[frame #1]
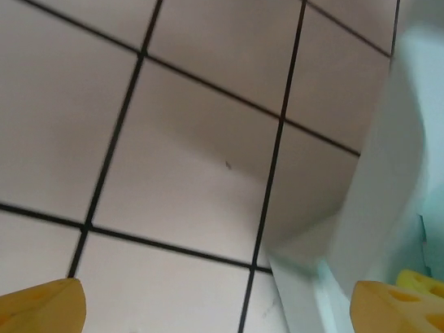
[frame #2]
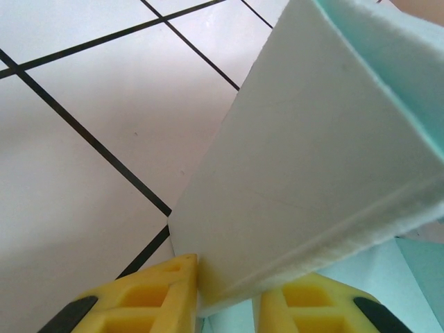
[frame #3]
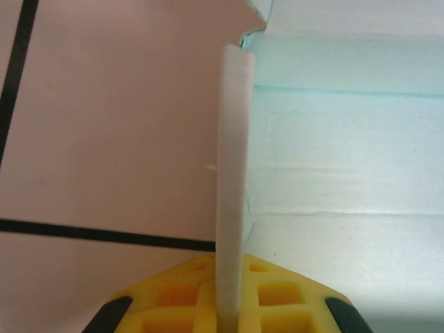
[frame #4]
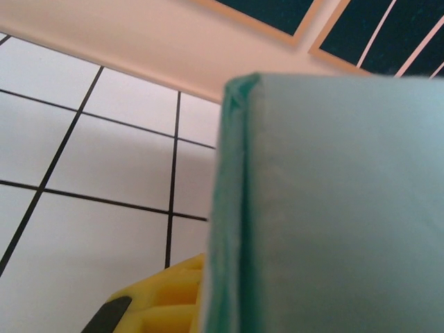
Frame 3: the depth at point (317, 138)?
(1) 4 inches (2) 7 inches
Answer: 1
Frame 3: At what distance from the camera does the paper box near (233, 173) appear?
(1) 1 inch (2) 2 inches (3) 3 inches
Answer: 2
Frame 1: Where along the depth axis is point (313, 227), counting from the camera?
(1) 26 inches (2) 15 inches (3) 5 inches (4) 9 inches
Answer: 4
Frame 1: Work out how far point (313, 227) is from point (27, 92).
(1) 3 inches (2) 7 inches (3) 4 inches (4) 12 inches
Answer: 2
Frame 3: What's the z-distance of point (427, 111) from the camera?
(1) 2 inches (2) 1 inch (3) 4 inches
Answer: 3
